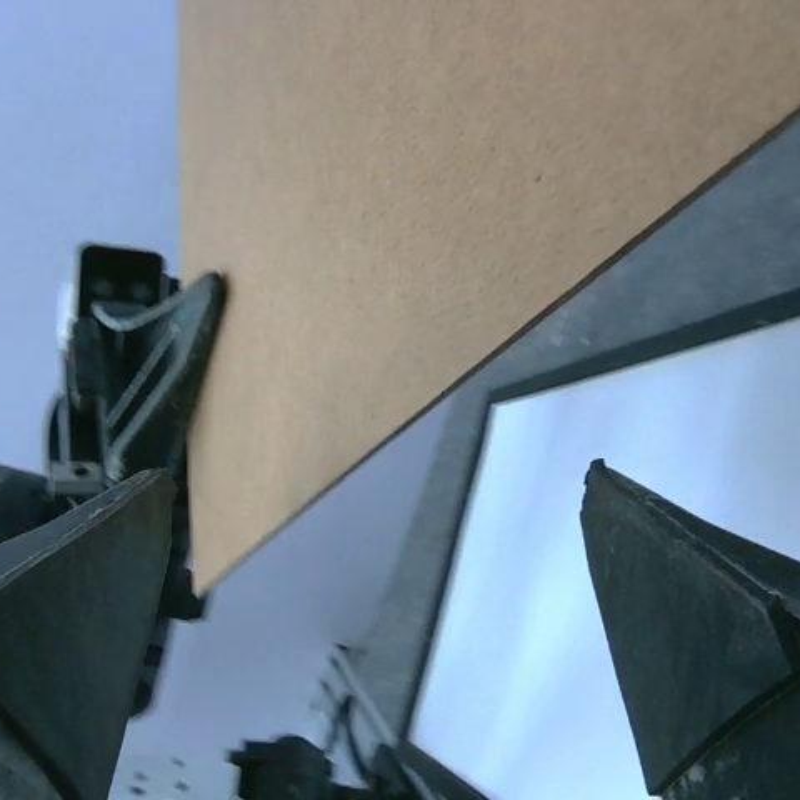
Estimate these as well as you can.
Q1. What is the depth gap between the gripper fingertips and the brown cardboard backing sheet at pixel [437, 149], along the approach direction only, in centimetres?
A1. Approximately 3.2 cm.

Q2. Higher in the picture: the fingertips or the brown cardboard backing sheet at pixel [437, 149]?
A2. In the picture, the brown cardboard backing sheet at pixel [437, 149] appears higher than the fingertips.

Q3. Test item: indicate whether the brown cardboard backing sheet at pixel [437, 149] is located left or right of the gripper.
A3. The answer is right.

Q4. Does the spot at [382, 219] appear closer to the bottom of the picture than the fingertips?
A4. No.

